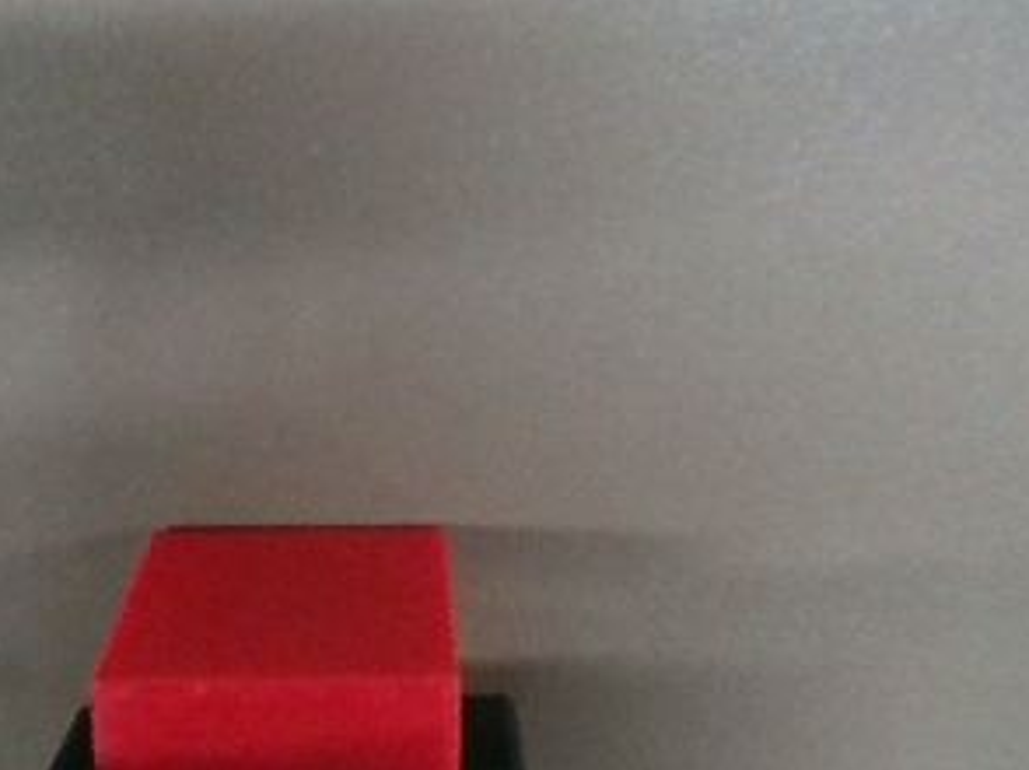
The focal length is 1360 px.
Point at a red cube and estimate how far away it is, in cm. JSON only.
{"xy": [278, 684], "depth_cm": 12.5}
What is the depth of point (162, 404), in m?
0.151
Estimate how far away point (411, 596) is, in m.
0.139
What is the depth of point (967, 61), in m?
0.140
